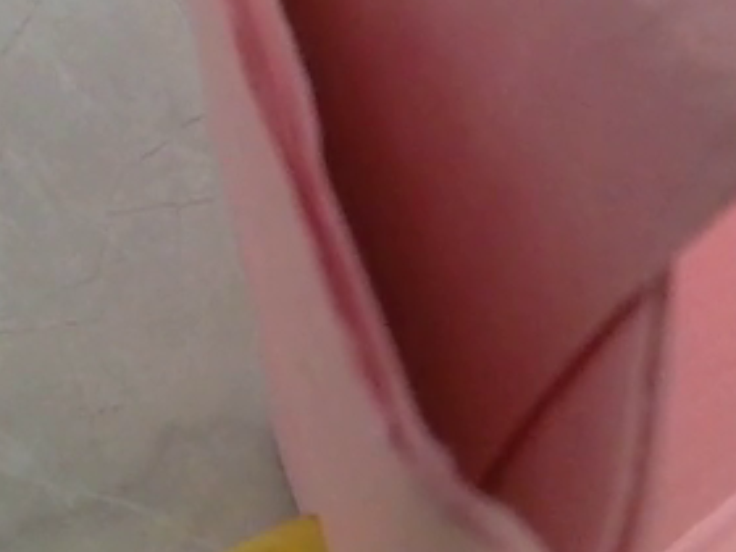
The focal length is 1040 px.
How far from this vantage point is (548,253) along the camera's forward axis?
56 millimetres

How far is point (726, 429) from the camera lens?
143mm

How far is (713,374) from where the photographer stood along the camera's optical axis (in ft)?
0.471

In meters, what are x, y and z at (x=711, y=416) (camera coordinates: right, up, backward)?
(0.047, -0.019, -0.143)

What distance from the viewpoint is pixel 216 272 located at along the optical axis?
0.433ft

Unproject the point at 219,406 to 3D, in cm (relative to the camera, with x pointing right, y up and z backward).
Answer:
(-1.8, -1.6, -13.0)

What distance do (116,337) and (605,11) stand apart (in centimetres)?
8.8

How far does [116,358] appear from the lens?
5.03 inches

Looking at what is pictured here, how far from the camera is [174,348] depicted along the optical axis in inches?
5.10

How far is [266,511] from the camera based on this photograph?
0.129 metres

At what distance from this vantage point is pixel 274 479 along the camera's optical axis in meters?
0.130

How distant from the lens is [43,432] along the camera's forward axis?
12.5 cm

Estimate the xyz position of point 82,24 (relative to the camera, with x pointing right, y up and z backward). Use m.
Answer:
(-0.037, 0.033, -0.133)
